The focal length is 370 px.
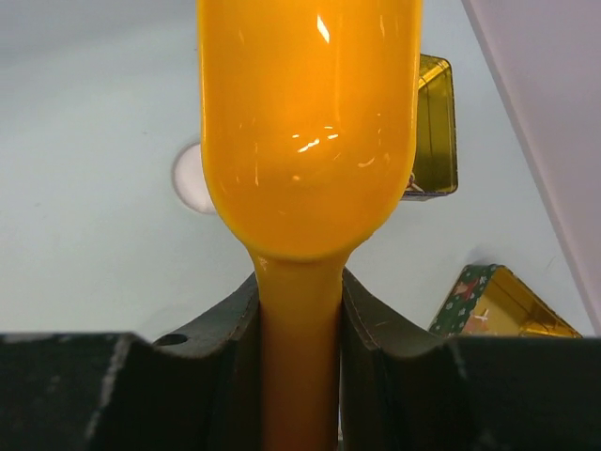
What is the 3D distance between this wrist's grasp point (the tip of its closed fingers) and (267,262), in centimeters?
5.1

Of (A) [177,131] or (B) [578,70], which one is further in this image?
(B) [578,70]

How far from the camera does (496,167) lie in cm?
52.5

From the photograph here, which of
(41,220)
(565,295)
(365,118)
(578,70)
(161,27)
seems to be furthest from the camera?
(565,295)

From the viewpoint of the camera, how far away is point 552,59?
0.484 meters

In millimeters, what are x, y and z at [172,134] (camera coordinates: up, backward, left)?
(101, -400, 145)

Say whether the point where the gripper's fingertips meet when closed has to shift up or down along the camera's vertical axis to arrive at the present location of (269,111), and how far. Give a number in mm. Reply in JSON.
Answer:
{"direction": "up", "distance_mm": 47}

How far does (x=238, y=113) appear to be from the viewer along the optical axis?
9.6 centimetres

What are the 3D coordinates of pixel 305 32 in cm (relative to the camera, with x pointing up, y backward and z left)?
(4.9, -9.2, 0.0)

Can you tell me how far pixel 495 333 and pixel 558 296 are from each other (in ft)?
0.437

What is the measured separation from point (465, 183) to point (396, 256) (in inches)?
5.91

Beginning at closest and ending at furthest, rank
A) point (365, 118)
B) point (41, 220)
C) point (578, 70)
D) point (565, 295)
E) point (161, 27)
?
point (365, 118), point (41, 220), point (161, 27), point (578, 70), point (565, 295)

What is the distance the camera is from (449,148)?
0.449m

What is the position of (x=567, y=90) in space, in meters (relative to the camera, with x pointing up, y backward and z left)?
(0.182, -0.483, -0.350)

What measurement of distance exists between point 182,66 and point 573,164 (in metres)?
0.537

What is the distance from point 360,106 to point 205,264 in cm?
33.4

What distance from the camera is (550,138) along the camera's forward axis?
0.528 metres

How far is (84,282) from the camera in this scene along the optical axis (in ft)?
1.186

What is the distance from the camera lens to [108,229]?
0.372 meters

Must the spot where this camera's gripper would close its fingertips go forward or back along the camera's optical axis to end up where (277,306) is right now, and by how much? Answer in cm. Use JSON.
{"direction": "back", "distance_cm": 4.7}

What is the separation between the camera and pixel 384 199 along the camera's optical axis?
3.80 inches

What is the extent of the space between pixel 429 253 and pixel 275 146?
423mm

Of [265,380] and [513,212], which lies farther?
[513,212]

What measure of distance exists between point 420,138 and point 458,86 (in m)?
0.108

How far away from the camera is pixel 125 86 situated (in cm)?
39.0

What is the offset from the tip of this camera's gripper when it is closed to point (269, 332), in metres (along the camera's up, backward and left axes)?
(-0.013, 0.046, 0.009)
